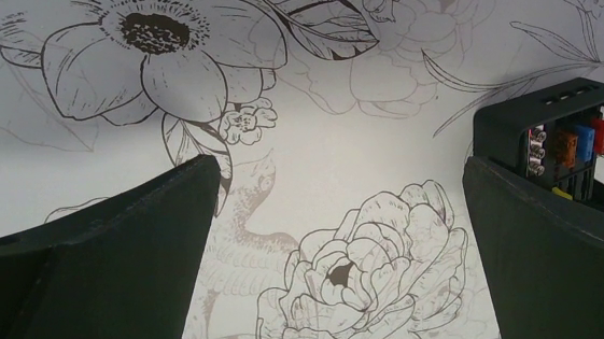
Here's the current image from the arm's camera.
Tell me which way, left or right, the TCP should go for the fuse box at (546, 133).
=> Easy: right.
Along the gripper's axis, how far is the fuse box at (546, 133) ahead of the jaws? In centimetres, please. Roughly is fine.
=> It's 5 centimetres.
